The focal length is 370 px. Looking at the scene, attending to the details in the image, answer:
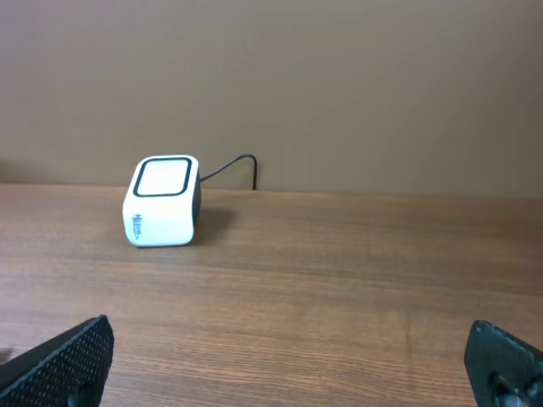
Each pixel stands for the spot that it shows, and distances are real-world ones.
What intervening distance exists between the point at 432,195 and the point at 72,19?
63.4 cm

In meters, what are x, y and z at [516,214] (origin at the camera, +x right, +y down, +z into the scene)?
(0.367, 0.016, 0.528)

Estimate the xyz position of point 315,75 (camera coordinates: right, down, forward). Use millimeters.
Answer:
(66, -193, 548)

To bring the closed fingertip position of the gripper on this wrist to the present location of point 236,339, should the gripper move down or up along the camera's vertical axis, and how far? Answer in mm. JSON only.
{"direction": "down", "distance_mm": 91}

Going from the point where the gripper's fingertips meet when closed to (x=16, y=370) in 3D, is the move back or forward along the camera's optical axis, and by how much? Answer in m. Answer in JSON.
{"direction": "back", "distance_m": 0.028}

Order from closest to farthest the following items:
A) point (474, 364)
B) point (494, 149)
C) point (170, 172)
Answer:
point (474, 364) < point (170, 172) < point (494, 149)

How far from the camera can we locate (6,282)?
0.44 meters

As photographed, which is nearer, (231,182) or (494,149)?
(494,149)

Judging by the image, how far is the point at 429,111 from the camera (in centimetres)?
54.1

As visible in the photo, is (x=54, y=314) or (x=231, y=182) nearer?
(x=54, y=314)

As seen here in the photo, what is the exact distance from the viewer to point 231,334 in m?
0.35

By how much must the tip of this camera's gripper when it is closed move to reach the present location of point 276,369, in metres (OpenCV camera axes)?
(0.000, 0.104, 0.213)

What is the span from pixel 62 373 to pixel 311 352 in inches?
10.78

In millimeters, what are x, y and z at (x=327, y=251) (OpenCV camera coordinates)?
(72, 61, 463)

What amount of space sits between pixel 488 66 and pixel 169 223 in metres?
0.49

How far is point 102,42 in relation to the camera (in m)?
0.58

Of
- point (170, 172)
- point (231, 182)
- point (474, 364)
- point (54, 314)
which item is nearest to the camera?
point (474, 364)

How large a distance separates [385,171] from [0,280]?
1.791 ft

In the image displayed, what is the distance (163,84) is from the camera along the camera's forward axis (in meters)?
0.59

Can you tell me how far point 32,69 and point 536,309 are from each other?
0.79 m

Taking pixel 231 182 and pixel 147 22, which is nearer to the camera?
pixel 147 22

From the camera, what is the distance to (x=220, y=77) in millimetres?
573

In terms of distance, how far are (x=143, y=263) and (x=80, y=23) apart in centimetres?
39.4

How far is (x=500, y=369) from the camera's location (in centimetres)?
7.7

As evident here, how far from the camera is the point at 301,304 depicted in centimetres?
37.8

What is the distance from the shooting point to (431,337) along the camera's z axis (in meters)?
0.33

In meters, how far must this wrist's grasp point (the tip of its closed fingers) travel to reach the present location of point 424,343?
0.28
